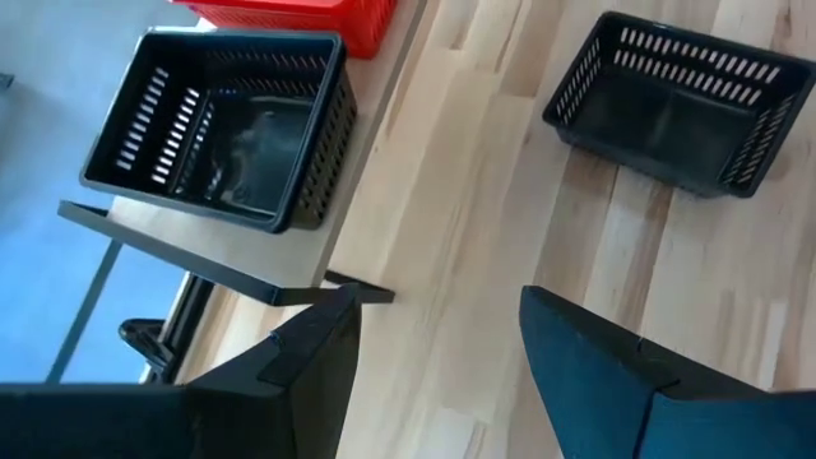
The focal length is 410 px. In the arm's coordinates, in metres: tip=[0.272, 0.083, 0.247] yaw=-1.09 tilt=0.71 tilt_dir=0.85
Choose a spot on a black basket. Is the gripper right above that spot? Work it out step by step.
Black basket: pixel (678, 101)
Where the gripper would land: (518, 346)
Error right in the picture ≈ 0.155 m
Error up in the picture ≈ 0.204 m
Picture right, in the arm's axes = (cos(yaw), sin(yaw)) = (cos(-1.09), sin(-1.09)) = (0.462, -0.887)
Picture up, in the arm's axes = (-sin(yaw), cos(yaw)) = (0.887, 0.462)
Move = error right × picture right + error up × picture up = 0.155 × (0.462, -0.887) + 0.204 × (0.887, 0.462) = (0.253, -0.043) m
Goal = tip + move = (0.272, 0.083) + (0.253, -0.043) = (0.525, 0.040) m
Distance to move = √(0.253² + (-0.043)²) = 0.257 m
Lined up (within 0.02 m)? 0.257 ≥ 0.02, so no
